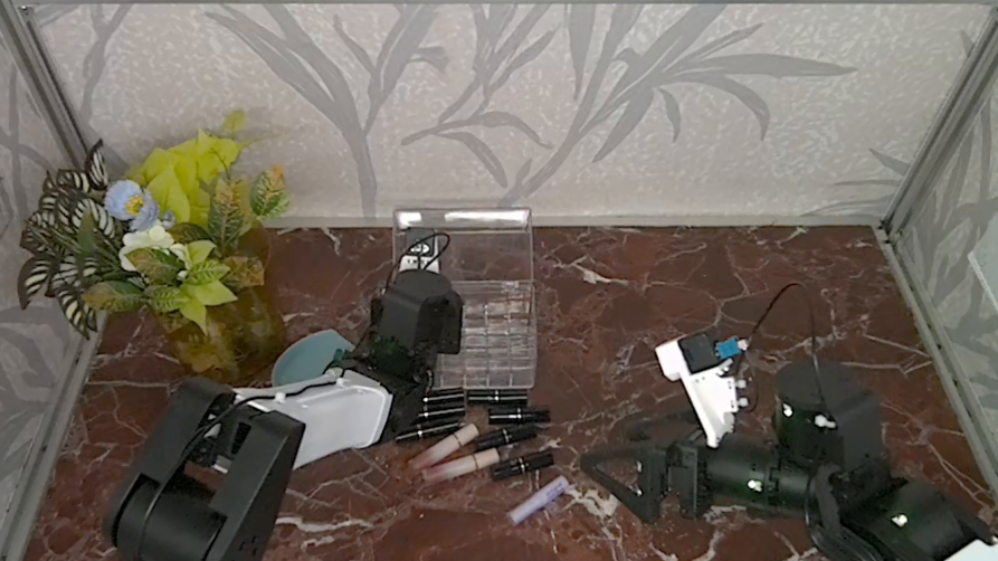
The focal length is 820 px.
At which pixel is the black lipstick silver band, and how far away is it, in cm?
(509, 471), 96.7 cm
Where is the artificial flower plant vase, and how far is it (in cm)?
(178, 235), 90.8 cm
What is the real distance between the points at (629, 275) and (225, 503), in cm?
76.5
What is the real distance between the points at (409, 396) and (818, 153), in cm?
76.7
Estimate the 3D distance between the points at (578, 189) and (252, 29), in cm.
51.0
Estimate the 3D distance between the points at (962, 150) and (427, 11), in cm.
75.1
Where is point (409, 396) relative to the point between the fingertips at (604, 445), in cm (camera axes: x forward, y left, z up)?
3.0, 17.6, 4.0
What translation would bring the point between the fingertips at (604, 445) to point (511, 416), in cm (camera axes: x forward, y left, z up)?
27.2, 7.0, -1.5
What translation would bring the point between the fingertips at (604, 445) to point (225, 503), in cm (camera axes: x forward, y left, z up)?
-20.8, 27.7, 0.1
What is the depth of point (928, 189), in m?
1.19
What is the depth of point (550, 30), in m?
1.04
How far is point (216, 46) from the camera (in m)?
1.04
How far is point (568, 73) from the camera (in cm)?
108.4
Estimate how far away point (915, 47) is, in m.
1.06
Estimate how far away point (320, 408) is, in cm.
63.4
